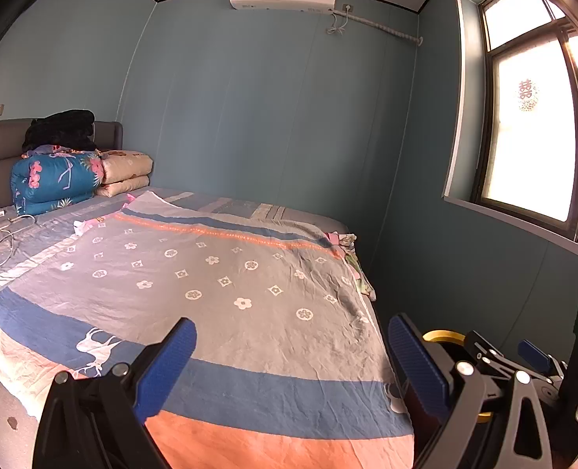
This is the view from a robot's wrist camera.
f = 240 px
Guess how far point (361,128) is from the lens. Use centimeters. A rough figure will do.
170
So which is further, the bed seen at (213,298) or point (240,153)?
point (240,153)
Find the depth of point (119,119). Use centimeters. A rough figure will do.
185
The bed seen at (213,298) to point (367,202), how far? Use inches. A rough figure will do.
61
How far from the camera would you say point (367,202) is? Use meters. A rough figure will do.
1.84
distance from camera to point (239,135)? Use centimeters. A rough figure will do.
182
